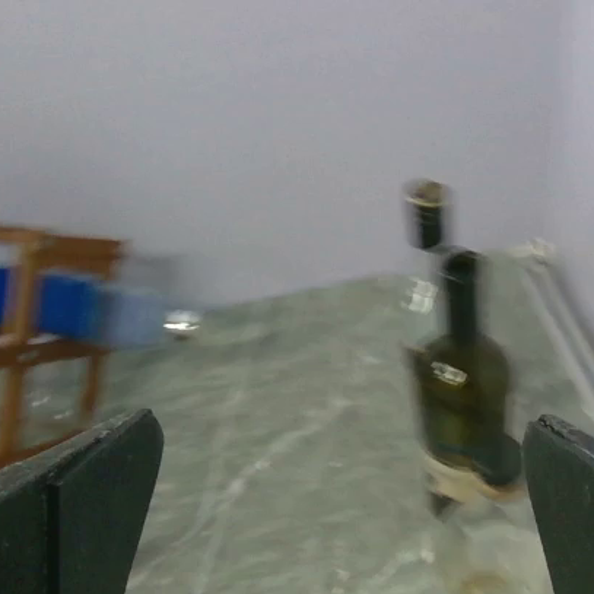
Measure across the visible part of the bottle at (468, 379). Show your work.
Physical size ≈ 6.8 cm
Opposite edges: (416, 386), (510, 374)
Size in the image = √((510 - 416)² + (386 - 374)²) = 95 px
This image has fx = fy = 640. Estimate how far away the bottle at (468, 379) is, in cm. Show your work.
Distance from the camera = focal length · physical size / size in the image = 640 · 6.8 / 95 = 45.8 cm
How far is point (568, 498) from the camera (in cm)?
11.8
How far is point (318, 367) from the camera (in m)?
0.730
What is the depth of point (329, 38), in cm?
61.9
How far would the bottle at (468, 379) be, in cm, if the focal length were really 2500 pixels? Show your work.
Distance from the camera = focal length · physical size / size in the image = 2500 · 6.8 / 95 = 178.9 cm
